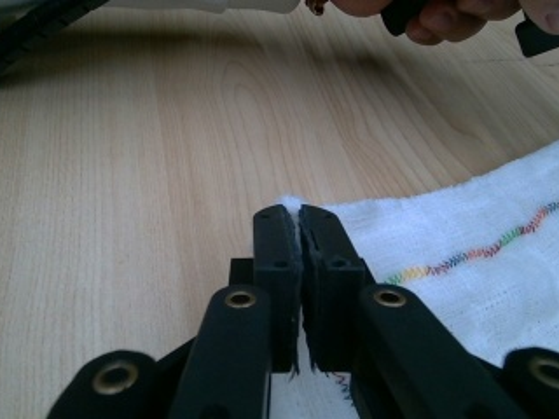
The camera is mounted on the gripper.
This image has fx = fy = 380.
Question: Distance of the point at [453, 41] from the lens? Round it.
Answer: 20 cm

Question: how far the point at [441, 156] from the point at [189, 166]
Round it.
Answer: 13 cm

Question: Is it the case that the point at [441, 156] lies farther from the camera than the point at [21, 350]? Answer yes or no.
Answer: Yes

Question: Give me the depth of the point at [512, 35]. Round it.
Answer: 30 cm

